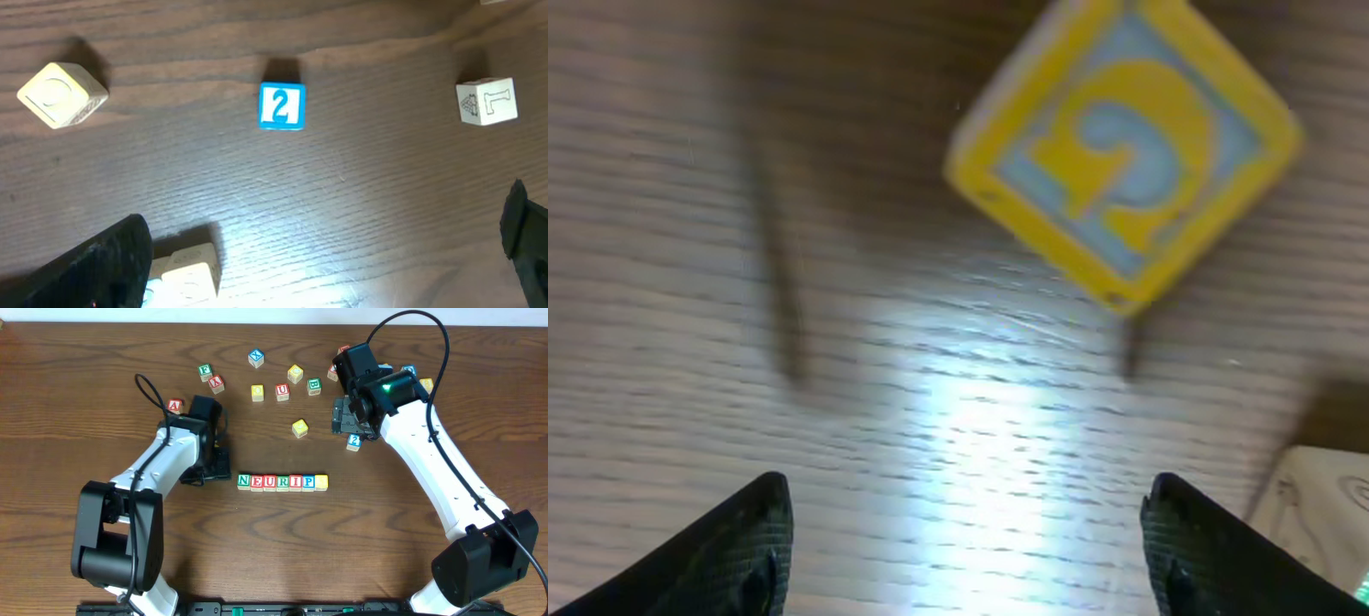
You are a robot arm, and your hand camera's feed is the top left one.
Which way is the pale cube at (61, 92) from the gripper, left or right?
left

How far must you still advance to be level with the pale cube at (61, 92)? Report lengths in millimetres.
about 123 mm

